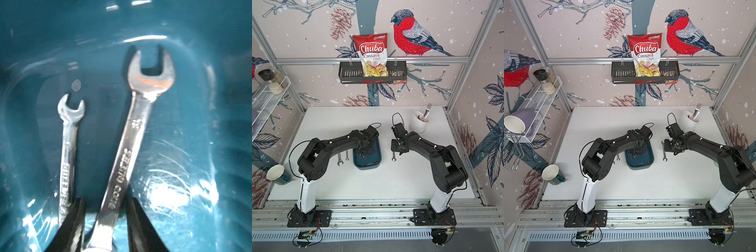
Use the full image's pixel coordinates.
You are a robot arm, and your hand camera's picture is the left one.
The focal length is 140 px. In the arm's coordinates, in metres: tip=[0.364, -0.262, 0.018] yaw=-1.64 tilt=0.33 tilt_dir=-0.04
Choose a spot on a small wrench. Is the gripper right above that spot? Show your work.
Small wrench: at (69, 141)
Spot straight below the gripper: (107, 203)
Gap right in the picture ≈ -0.025 m
Gap up in the picture ≈ 0.040 m
Picture right, in the arm's axes = (cos(yaw), sin(yaw)) = (cos(-1.64), sin(-1.64)) = (-0.069, -0.998)
Picture up, in the arm's axes = (-sin(yaw), cos(yaw)) = (0.998, -0.069)
Move = gap right * picture right + gap up * picture up = -0.025 * (-0.069, -0.998) + 0.040 * (0.998, -0.069) = (0.042, 0.022) m
New position = tip + move = (0.364, -0.262) + (0.042, 0.022) = (0.406, -0.240) m
Length of the move = sqrt(0.042^2 + 0.022^2) = 0.047 m
Lined up (within 0.02 m)? 0.047 >= 0.02, so no
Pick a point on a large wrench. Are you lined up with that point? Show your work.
Large wrench: at (134, 135)
Spot straight below the gripper: (107, 203)
Gap right in the picture ≈ 0.017 m
Gap up in the picture ≈ 0.045 m
Picture right, in the arm's axes = (cos(yaw), sin(yaw)) = (cos(-1.64), sin(-1.64)) = (-0.069, -0.998)
Picture up, in the arm's axes = (-sin(yaw), cos(yaw)) = (0.998, -0.069)
Move = gap right * picture right + gap up * picture up = 0.017 * (-0.069, -0.998) + 0.045 * (0.998, -0.069) = (0.044, -0.020) m
New position = tip + move = (0.364, -0.262) + (0.044, -0.020) = (0.408, -0.282) m
Length of the move = sqrt(0.044^2 + (-0.020)^2) = 0.048 m
Lined up (within 0.02 m)? 0.048 >= 0.02, so no
